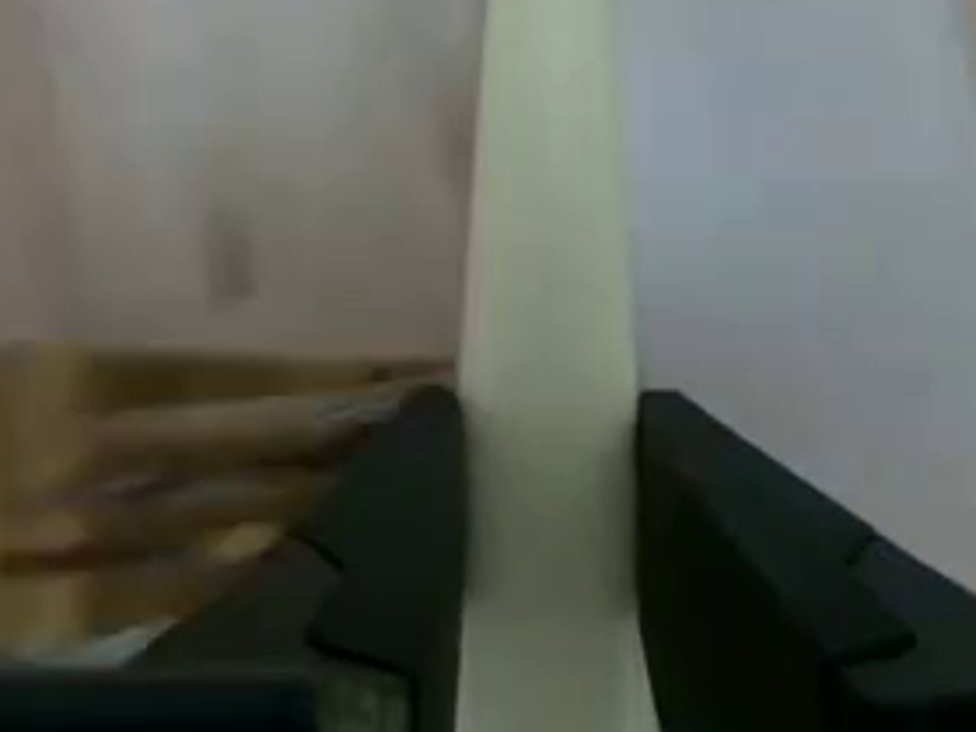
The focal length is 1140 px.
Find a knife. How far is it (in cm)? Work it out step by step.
Pixel: (547, 348)
Edges: (469, 241), (623, 239)
Size in pixels = √((623 - 469)² + (241 - 239)²) = 154 px
True size ≈ 1.4 cm
Depth = focal length × true size / size in pixels = 1140 × 1.4 / 154 = 10.4 cm
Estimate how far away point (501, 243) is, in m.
0.106
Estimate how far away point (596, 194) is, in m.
0.106
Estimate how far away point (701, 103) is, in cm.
12.1
